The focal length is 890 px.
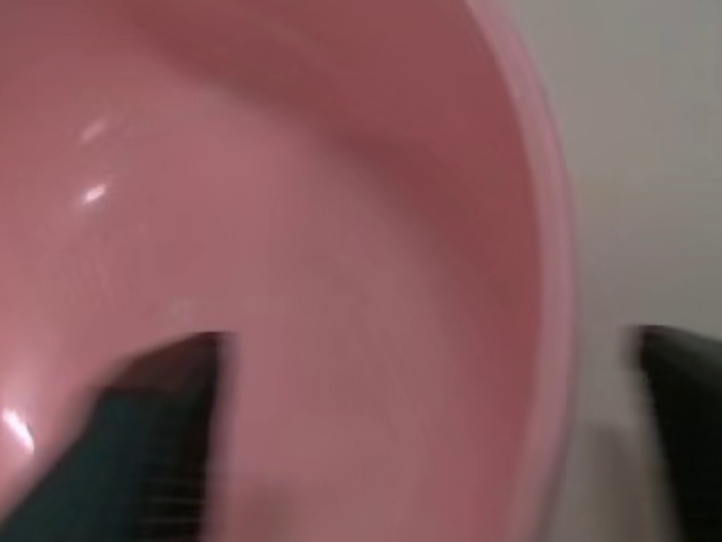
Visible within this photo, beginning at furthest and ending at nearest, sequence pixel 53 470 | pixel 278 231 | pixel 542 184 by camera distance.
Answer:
pixel 278 231, pixel 542 184, pixel 53 470

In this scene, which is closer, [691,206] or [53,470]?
[53,470]

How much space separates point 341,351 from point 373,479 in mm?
21

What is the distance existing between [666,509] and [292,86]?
90 millimetres

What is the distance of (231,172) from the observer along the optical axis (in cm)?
15.5

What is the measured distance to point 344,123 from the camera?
0.143 metres

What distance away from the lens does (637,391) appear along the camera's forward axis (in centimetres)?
11.0

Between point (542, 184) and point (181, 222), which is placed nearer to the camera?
point (542, 184)

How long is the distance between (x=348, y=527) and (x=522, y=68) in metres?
0.066

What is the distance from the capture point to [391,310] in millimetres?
134

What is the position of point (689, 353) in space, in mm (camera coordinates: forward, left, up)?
(90, -33, -8)

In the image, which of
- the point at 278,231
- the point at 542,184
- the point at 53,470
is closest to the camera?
the point at 53,470

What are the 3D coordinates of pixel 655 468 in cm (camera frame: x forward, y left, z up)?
(10.2, -3.4, -2.3)

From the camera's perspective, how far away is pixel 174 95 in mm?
161

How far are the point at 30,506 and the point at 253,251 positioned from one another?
0.084 meters

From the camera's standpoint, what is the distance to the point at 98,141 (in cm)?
16.7

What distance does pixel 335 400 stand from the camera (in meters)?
0.134

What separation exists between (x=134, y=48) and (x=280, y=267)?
1.89 inches

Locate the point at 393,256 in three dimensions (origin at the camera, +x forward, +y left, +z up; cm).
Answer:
(13.6, -0.5, 0.2)

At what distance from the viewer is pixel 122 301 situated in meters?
0.160

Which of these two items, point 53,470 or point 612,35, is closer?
point 53,470

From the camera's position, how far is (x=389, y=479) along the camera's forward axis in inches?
4.88

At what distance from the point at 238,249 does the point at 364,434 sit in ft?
0.134
